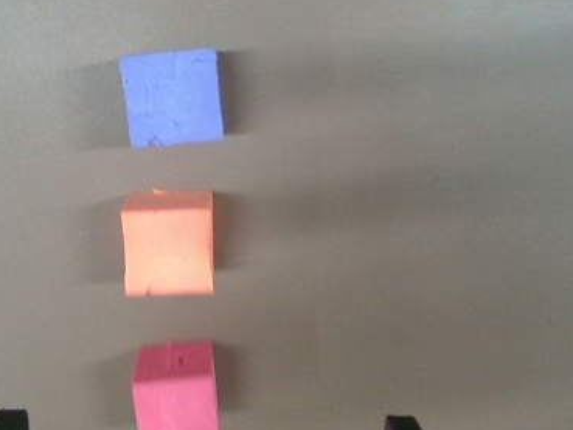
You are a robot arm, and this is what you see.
### How far is the spot at pixel (300, 185) from where the picture was taken? No need to be exact. Answer in a sentence.
Its depth is about 47 centimetres.

### Using depth, how far is the spot at pixel (297, 328) from the spot at pixel (300, 185)? No need to be exact. Answer in a sentence.
My estimate is 12 centimetres.

### what depth is the spot at pixel (132, 128) at
No need to be exact. Tell me briefly.
Approximately 39 centimetres.

### Is the spot at pixel (345, 101) less than 63 centimetres from the camera?
Yes

### The spot at pixel (519, 416) — depth? No need to be exact. Answer in a sentence.
Its depth is about 55 centimetres.

